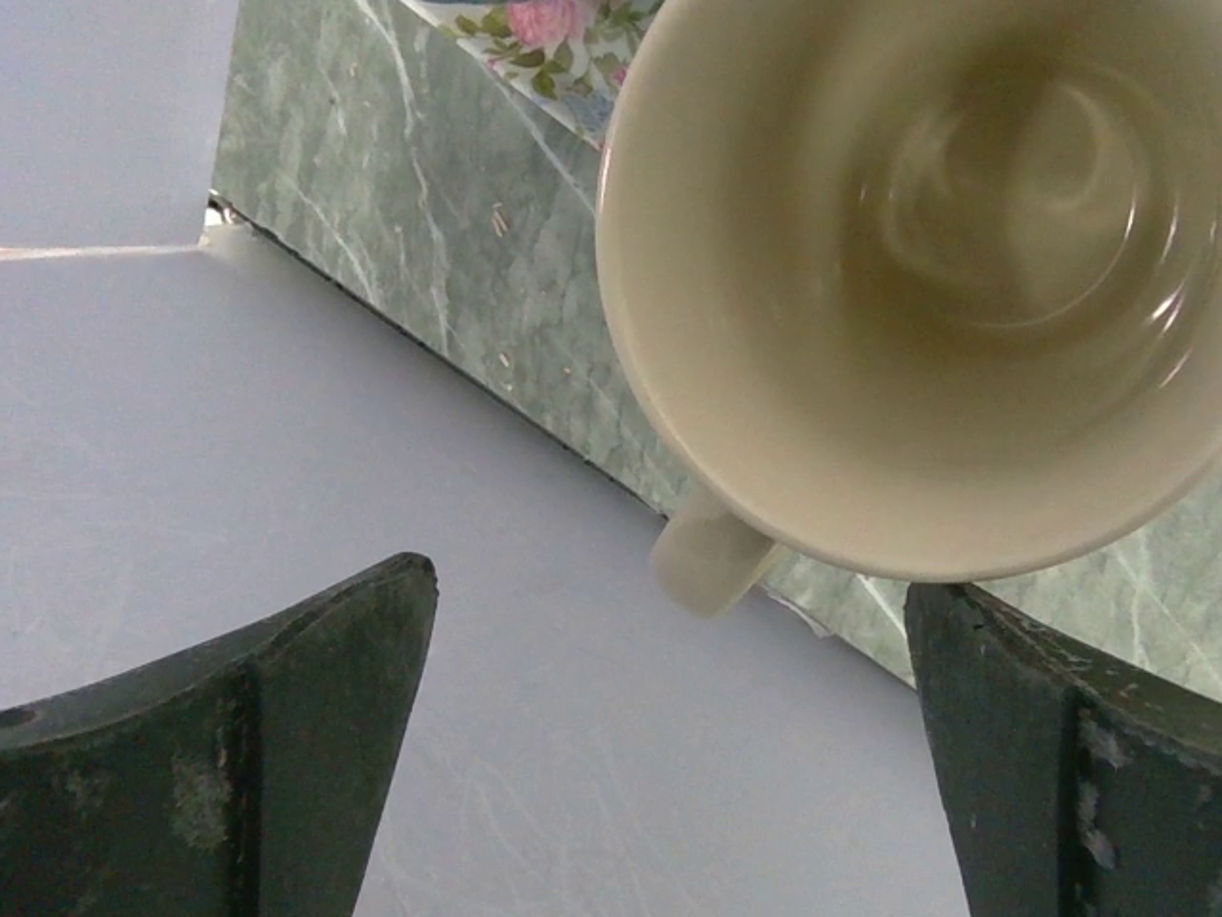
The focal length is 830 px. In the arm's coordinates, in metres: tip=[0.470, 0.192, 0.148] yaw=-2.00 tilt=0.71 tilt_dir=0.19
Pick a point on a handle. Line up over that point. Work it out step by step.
Handle: pixel (716, 553)
Going straight down, the gripper lands at: (697, 536)
Error right in the picture ≈ 0.004 m
Error up in the picture ≈ -0.004 m
Picture right, in the arm's axes = (cos(yaw), sin(yaw)) = (cos(-2.00), sin(-2.00)) = (-0.416, -0.909)
Picture up, in the arm's axes = (-sin(yaw), cos(yaw)) = (0.909, -0.416)
Move = error right × picture right + error up × picture up = 0.004 × (-0.416, -0.909) + (-0.004) × (0.909, -0.416) = (-0.005, -0.002) m
Goal = tip + move = (0.470, 0.192) + (-0.005, -0.002) = (0.465, 0.190) m
Distance to move = √((-0.005)² + (-0.002)²) = 0.005 m
Already lined up (within 0.02 m)? 0.005 < 0.02, so yes
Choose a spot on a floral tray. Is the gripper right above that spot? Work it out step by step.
Floral tray: pixel (552, 42)
Going straight down, the gripper lands at: (697, 536)
Error right in the picture ≈ -0.110 m
Error up in the picture ≈ 0.107 m
Picture right, in the arm's axes = (cos(yaw), sin(yaw)) = (cos(-2.00), sin(-2.00)) = (-0.416, -0.909)
Picture up, in the arm's axes = (-sin(yaw), cos(yaw)) = (0.909, -0.416)
Move = error right × picture right + error up × picture up = -0.110 × (-0.416, -0.909) + 0.107 × (0.909, -0.416) = (0.143, 0.055) m
Goal = tip + move = (0.470, 0.192) + (0.143, 0.055) = (0.613, 0.247) m
Distance to move = √(0.143² + 0.055²) = 0.153 m
Lined up (within 0.02 m)? 0.153 ≥ 0.02, so no
